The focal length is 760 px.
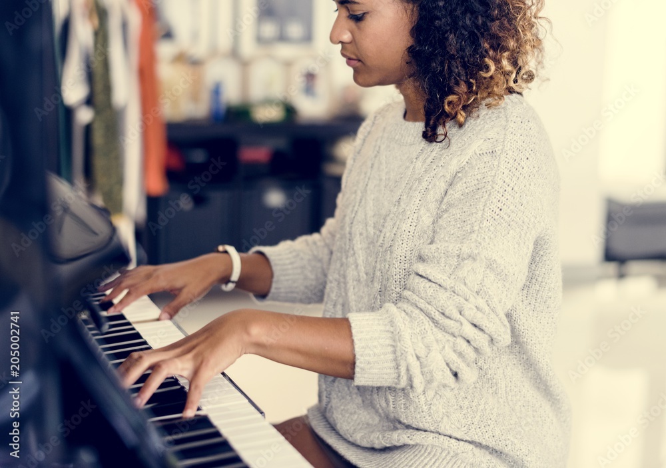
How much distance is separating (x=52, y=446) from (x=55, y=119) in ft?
0.87

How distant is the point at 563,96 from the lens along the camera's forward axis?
4.62m

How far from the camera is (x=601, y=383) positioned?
133 inches

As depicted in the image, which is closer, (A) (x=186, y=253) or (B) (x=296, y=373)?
(B) (x=296, y=373)

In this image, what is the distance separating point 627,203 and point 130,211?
3012 millimetres

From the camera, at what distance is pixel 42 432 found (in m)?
0.55

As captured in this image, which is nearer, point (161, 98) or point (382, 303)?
point (382, 303)

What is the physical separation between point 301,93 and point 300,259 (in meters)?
3.12

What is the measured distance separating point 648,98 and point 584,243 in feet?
3.43

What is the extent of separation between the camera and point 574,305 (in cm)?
440

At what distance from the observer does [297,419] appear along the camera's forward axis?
1.58 meters

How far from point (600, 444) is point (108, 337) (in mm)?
2165

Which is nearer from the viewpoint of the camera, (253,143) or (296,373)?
(296,373)

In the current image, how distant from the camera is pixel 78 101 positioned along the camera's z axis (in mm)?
3533

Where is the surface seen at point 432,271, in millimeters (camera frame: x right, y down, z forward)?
(149, 55, 1136)

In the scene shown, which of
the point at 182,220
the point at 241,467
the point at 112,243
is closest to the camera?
the point at 241,467

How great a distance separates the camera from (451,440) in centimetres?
124

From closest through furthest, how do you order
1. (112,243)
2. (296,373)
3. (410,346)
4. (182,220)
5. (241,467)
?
(241,467) → (410,346) → (112,243) → (296,373) → (182,220)

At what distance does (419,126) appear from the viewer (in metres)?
1.41

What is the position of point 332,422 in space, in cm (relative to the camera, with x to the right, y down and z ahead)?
(0, 36, 144)

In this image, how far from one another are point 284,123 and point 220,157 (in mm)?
412

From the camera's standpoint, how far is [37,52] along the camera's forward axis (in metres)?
0.43

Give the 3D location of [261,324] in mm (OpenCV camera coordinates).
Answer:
(-100, 126, 1055)
